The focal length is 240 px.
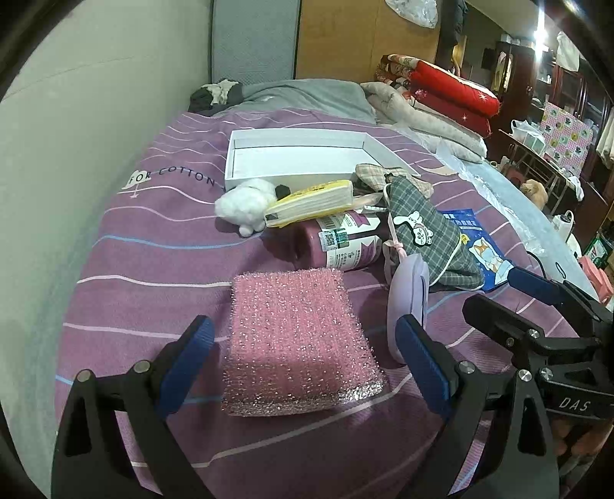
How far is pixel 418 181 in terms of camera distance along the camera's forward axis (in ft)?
0.902

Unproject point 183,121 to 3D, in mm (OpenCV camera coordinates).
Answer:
(-263, -287, 407)

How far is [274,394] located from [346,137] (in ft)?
1.471

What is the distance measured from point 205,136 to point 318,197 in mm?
319

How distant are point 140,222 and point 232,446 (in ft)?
0.653

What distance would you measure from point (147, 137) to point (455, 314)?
729 millimetres

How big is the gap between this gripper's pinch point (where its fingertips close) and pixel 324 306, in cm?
1.4

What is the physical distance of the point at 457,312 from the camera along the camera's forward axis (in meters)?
0.160

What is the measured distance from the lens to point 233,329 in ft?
0.408

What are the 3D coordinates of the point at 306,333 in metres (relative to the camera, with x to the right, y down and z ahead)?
(0.001, 0.044, 0.123)

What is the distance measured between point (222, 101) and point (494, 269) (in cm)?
97.5

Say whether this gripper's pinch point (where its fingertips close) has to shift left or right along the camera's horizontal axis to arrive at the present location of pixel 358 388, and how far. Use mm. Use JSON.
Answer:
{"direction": "right", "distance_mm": 28}

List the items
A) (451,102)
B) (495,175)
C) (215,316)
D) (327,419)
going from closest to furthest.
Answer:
(327,419) < (215,316) < (451,102) < (495,175)

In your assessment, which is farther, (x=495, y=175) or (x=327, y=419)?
(x=495, y=175)

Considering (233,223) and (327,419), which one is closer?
(327,419)

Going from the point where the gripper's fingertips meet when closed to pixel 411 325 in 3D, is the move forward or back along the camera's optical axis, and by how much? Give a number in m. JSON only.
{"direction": "back", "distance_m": 0.033}

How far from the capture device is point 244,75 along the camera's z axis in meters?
0.910

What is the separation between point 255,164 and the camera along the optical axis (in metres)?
0.348

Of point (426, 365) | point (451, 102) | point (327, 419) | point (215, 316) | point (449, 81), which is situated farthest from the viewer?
point (451, 102)

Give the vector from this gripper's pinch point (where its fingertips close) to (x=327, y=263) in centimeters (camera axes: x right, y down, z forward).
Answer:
(1.9, -2.7, 5.2)

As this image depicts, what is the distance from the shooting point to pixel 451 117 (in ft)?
2.289

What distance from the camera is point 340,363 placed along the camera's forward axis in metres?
0.110

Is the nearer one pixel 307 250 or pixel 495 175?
pixel 307 250

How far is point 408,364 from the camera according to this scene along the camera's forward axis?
0.300 feet

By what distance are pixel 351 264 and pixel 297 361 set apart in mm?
105

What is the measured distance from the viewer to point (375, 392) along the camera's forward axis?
0.340 ft

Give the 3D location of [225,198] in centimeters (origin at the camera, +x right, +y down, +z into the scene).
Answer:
(-6.8, -4.7, 19.3)
